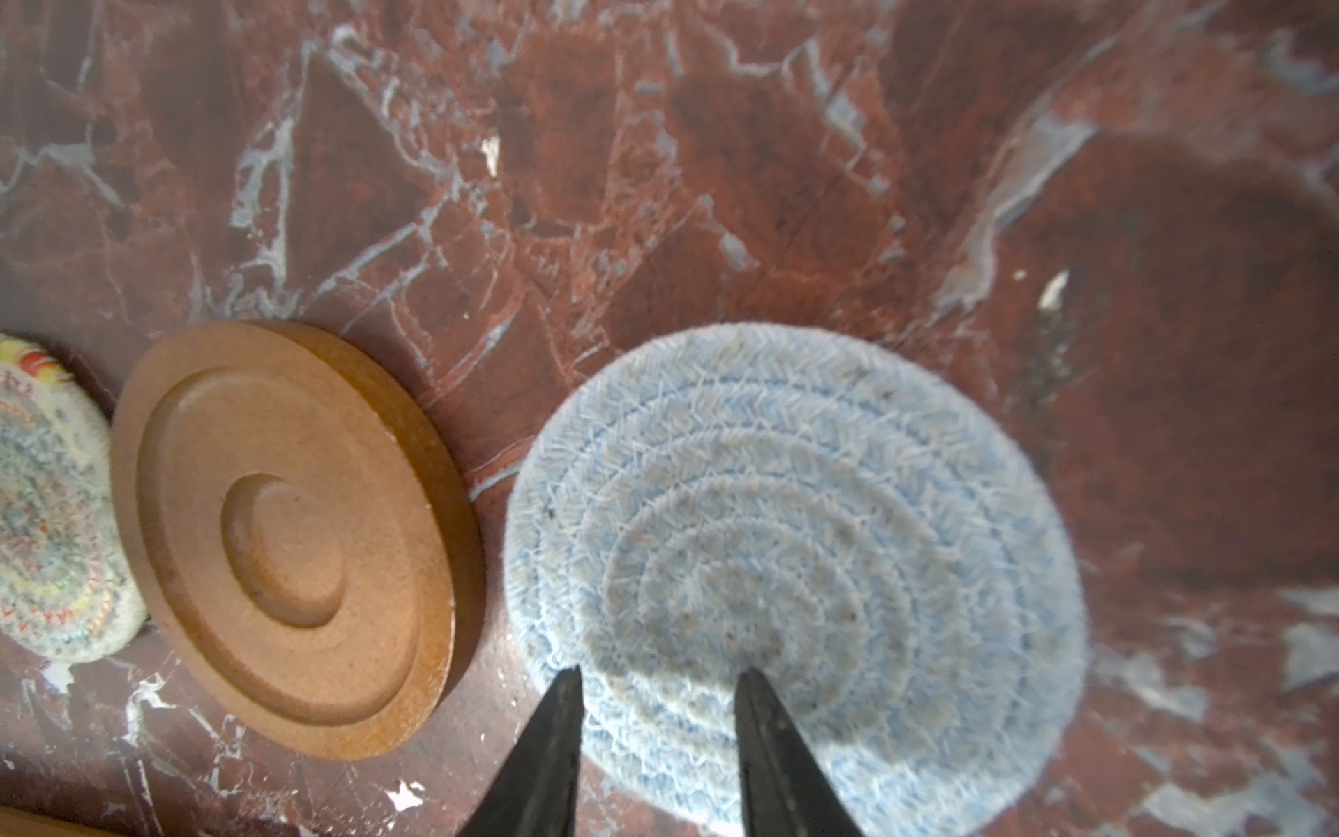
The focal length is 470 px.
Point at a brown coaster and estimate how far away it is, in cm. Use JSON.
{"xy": [300, 533], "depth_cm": 12.2}
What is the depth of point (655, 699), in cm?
10.2
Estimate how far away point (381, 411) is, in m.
0.101
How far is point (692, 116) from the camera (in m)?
0.083
